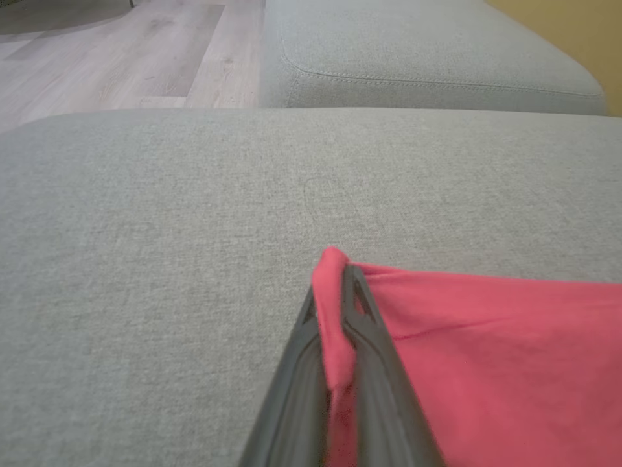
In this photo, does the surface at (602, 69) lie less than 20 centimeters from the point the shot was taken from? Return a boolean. false
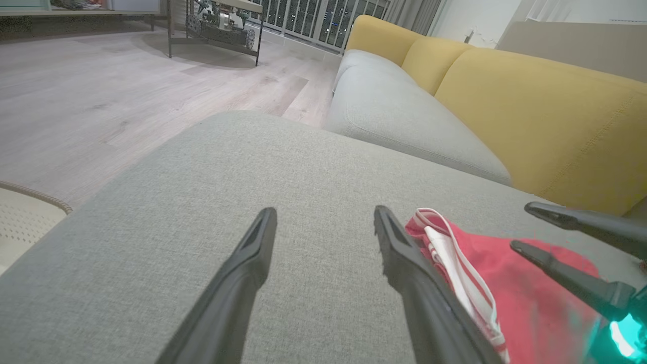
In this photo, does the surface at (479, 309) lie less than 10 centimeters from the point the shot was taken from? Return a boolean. false
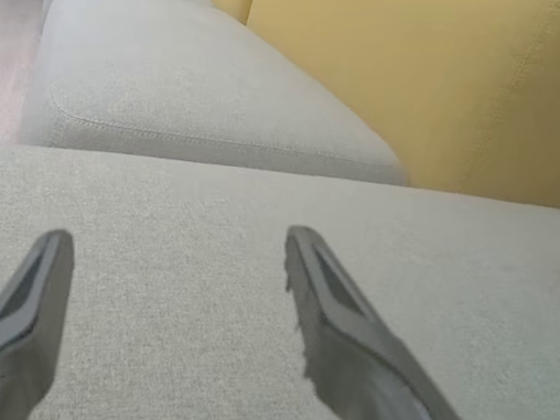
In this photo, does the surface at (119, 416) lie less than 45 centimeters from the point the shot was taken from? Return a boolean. true
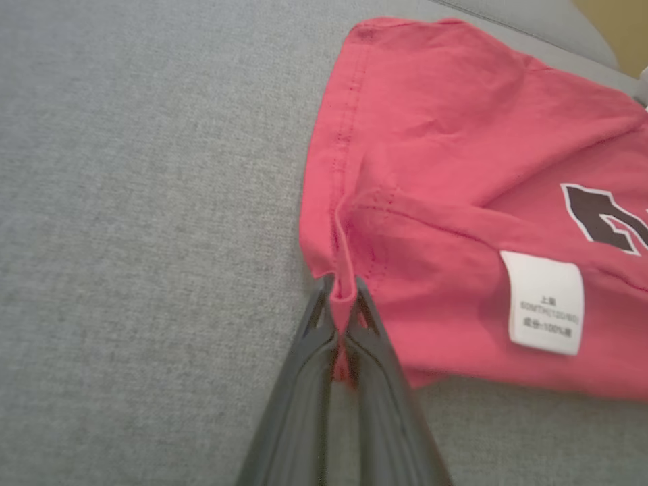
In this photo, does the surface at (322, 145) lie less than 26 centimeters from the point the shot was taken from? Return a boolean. true
